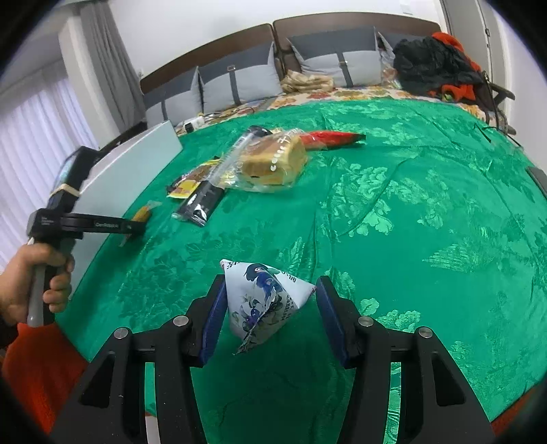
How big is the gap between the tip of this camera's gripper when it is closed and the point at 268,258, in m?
0.064

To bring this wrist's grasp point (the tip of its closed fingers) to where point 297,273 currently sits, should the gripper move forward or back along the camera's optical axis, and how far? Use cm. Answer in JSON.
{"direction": "forward", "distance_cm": 4.4}

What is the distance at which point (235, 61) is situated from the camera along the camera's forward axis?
1.097 metres

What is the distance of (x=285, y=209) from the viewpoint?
237mm

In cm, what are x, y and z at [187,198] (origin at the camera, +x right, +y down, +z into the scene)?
(-11.6, -3.7, 27.4)

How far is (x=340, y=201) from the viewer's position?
0.220 m

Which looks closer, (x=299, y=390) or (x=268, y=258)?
(x=299, y=390)

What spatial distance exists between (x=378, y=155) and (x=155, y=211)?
1.214 ft

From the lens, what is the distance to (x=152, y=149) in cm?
42.3

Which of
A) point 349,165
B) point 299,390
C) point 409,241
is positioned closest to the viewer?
point 299,390

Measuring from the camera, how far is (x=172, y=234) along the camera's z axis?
10.32 inches

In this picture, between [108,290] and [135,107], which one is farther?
[135,107]

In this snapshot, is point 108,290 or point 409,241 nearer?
point 409,241

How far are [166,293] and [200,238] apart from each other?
7.7 centimetres

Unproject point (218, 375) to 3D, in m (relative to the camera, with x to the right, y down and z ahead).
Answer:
(-0.038, 0.110, 0.122)

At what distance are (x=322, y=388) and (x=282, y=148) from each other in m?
0.239

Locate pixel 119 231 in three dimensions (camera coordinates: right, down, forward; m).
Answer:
(-0.181, 0.007, 0.206)

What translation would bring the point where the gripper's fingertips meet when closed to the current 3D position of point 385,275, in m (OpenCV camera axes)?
(0.090, 0.003, 0.018)

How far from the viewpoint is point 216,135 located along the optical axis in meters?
0.551

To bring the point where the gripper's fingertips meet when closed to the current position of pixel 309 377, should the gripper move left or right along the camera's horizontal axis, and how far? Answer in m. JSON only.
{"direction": "right", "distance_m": 0.024}

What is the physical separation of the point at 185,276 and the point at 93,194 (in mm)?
275

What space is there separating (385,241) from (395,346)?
0.127 metres

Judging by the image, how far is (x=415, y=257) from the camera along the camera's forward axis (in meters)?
0.148

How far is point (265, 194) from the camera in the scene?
0.874ft

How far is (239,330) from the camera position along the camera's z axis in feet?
0.332

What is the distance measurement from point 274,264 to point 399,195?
0.157 meters

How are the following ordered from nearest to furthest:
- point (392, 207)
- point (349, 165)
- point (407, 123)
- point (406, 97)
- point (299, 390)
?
point (299, 390) → point (392, 207) → point (349, 165) → point (407, 123) → point (406, 97)
